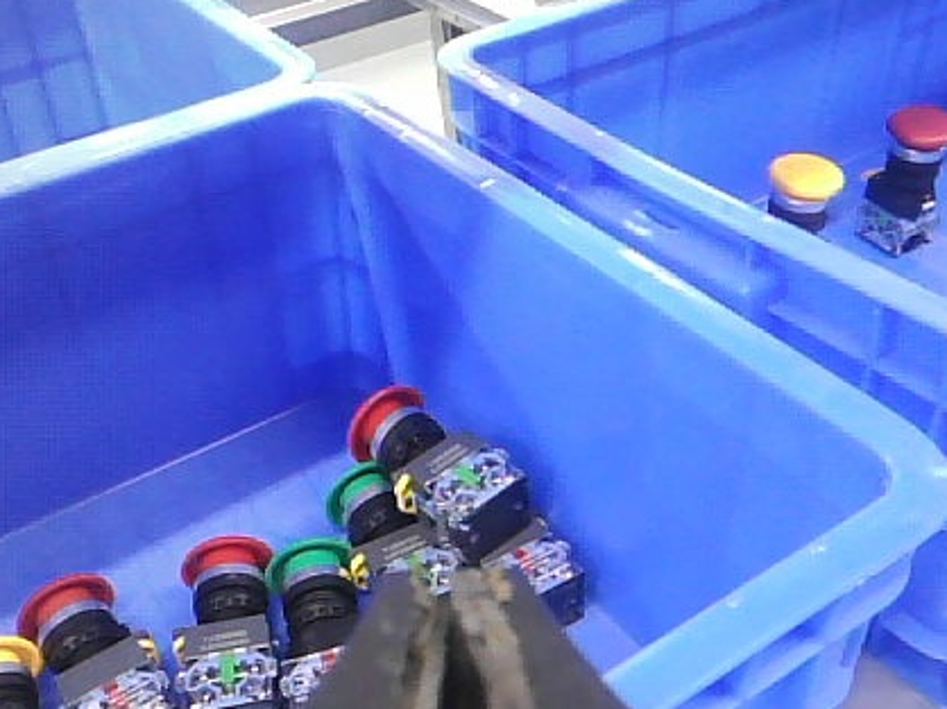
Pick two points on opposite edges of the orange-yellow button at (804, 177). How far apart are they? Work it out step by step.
True span ≈ 3.7 cm
Edge pixels: (771, 177), (843, 177)
Apparent span = 843 − 771 = 72 px
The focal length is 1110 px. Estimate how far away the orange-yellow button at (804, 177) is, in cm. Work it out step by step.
Depth = focal length × true span ÷ apparent span = 1110 × 3.7 ÷ 72 = 57.0 cm
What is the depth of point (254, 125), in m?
0.462
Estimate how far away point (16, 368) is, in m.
0.454
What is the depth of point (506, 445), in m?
0.465
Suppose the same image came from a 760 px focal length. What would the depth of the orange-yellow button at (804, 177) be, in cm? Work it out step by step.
Depth = focal length × true span ÷ apparent span = 760 × 3.7 ÷ 72 = 39.1 cm
